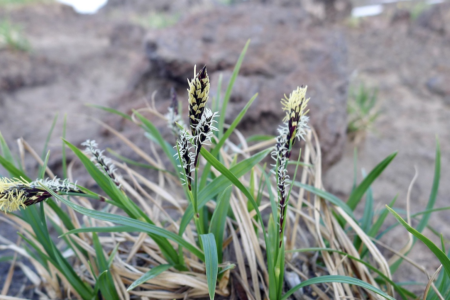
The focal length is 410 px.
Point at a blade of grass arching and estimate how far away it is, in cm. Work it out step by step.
Position in the image: (136, 227)
Edge pixels: (43, 187), (203, 256)
Apparent size = √((203 - 43)² + (256 - 187)²) = 174 px
True size ≈ 5.5 cm
Depth = focal length × true size / apparent size = 410 × 5.5 / 174 = 13.0 cm
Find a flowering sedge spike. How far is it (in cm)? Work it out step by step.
Position in the image: (286, 143)
Edge pixels: (279, 245), (298, 86)
Apparent size = √((298 - 279)² + (245 - 86)²) = 160 px
True size ≈ 4.3 cm
Depth = focal length × true size / apparent size = 410 × 4.3 / 160 = 11.0 cm
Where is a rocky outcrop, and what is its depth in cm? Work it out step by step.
Position in the image: (260, 68)
Edge pixels: (145, 44), (346, 84)
Apparent size = √((346 - 145)² + (84 - 44)²) = 205 px
True size ≈ 14.9 cm
Depth = focal length × true size / apparent size = 410 × 14.9 / 205 = 29.8 cm
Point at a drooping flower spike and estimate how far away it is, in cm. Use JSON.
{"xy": [24, 192], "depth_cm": 11.2}
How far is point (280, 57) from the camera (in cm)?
29.2
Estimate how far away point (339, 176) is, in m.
0.28
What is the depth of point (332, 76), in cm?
28.3
